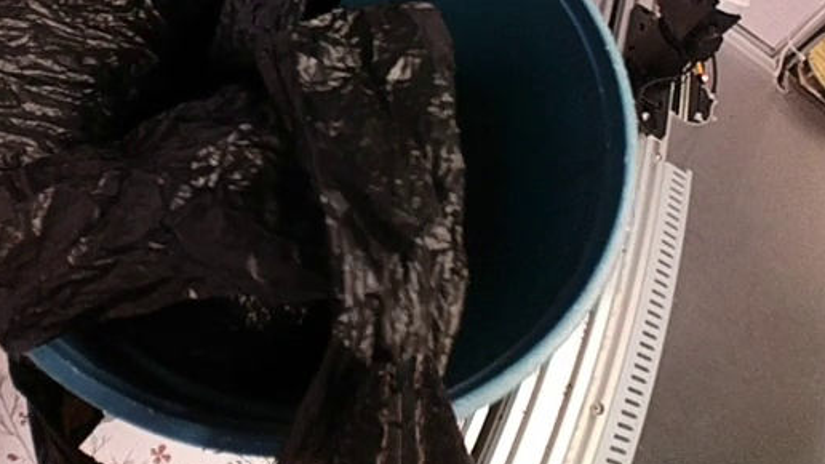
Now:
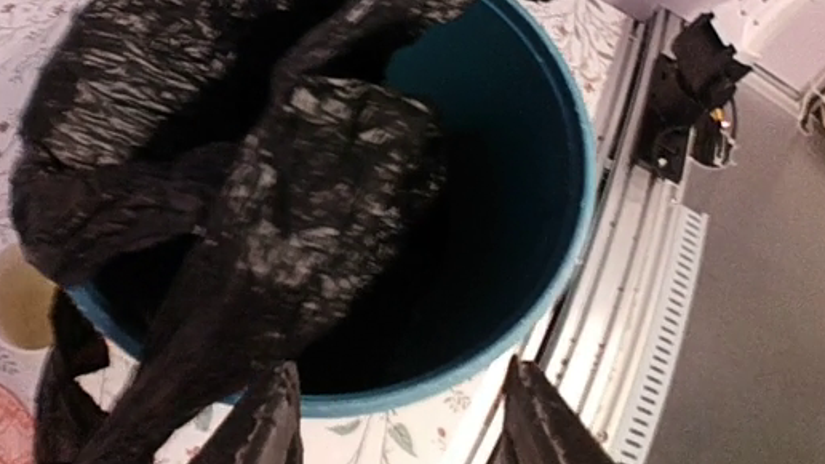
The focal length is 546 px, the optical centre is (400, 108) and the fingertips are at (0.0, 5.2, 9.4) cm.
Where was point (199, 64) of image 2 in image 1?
[124, 14]
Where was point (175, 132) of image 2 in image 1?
[109, 104]
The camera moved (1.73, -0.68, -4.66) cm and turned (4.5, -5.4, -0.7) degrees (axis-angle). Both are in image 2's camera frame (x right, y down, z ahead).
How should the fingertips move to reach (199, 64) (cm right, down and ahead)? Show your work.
In image 1: (124, 14)
Lens distortion: too large to triangulate
Estimated depth ≈ 24.5 cm
Right of the camera ≈ -9.5 cm
Down from the camera ≈ -2.0 cm
From the fingertips = (right, down, depth) - fingertips = (-9.5, -2.0, 24.5) - (0.0, 5.2, 9.4) = (-9.5, -7.2, 15.1) cm
Between the fingers? no
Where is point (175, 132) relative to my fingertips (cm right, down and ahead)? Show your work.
In image 1: (109, 104)
Lens distortion: too large to triangulate
Estimated depth ≈ 23.3 cm
Right of the camera ≈ -10.2 cm
Down from the camera ≈ 1.1 cm
From the fingertips = (right, down, depth) - fingertips = (-10.2, 1.1, 23.3) - (0.0, 5.2, 9.4) = (-10.2, -4.1, 13.9) cm
Between the fingers? no
